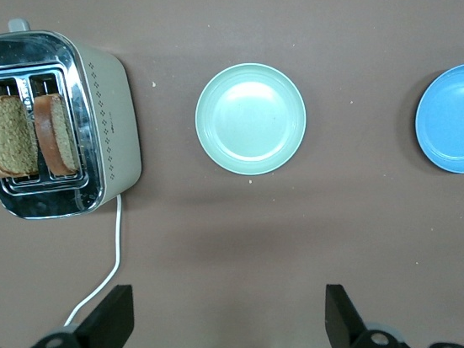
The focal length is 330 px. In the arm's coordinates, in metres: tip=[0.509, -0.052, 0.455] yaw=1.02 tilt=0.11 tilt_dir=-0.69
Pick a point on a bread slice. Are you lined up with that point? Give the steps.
Bread slice: pixel (8, 143)
Where the gripper would land: (249, 152)
Error right in the picture: about -0.308 m
Error up in the picture: about 0.047 m
Picture right, in the arm's axes = (cos(yaw), sin(yaw)) = (cos(1.02), sin(1.02)) = (0.523, 0.852)
Picture up, in the arm's axes = (-sin(yaw), cos(yaw)) = (-0.852, 0.523)
Move = error right * picture right + error up * picture up = -0.308 * (0.523, 0.852) + 0.047 * (-0.852, 0.523) = (-0.201, -0.238) m
Target = tip + move = (0.509, -0.052) + (-0.201, -0.238) = (0.308, -0.290) m
Length of the move = sqrt((-0.201)^2 + (-0.238)^2) = 0.312 m
Lined up (within 0.02 m)? 0.312 >= 0.02, so no
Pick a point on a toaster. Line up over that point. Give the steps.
Toaster: pixel (26, 63)
Where the gripper would land: (249, 152)
Error right in the picture: about -0.280 m
Error up in the picture: about 0.148 m
Picture right, in the arm's axes = (cos(yaw), sin(yaw)) = (cos(1.02), sin(1.02)) = (0.523, 0.852)
Picture up, in the arm's axes = (-sin(yaw), cos(yaw)) = (-0.852, 0.523)
Move = error right * picture right + error up * picture up = -0.280 * (0.523, 0.852) + 0.148 * (-0.852, 0.523) = (-0.273, -0.161) m
Target = tip + move = (0.509, -0.052) + (-0.273, -0.161) = (0.236, -0.213) m
Length of the move = sqrt((-0.273)^2 + (-0.161)^2) = 0.317 m
Lined up to begin with (within 0.02 m)? 0.317 >= 0.02, so no
